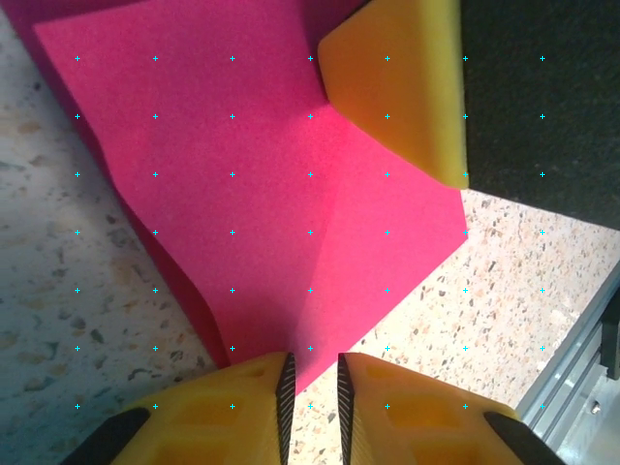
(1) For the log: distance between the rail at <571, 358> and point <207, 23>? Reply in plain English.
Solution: I get 0.285 metres.
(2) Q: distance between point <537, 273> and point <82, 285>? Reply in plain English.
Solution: It comes to 0.191 metres.
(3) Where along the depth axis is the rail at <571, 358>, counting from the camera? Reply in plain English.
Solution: I'd estimate 0.244 metres.
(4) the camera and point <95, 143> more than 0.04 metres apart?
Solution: Yes.
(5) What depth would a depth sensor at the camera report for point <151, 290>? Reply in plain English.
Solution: 0.072 metres from the camera.
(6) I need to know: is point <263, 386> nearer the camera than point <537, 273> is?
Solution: Yes.
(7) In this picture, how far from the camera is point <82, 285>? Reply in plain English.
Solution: The depth is 0.065 metres.
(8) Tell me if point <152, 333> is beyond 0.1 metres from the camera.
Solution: No.
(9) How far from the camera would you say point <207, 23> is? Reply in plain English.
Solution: Approximately 0.068 metres.
